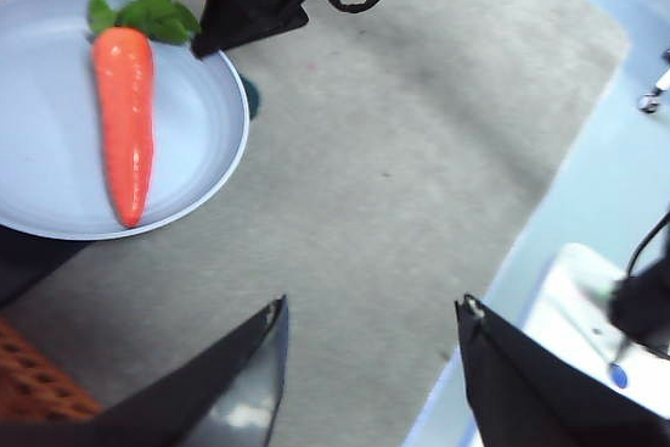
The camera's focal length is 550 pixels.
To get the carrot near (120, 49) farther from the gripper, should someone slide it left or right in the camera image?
left

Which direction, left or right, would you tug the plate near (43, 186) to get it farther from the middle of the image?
left

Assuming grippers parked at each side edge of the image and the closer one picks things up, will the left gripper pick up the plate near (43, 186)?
yes

